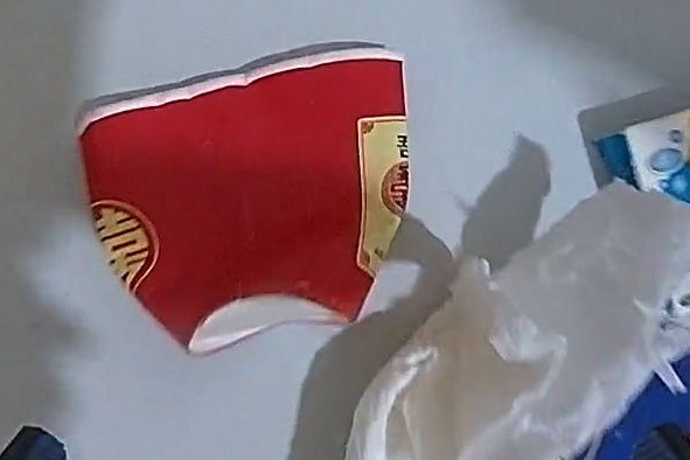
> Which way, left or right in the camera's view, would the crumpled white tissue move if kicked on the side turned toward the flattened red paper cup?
Right
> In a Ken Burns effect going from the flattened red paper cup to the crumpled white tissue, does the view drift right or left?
Right
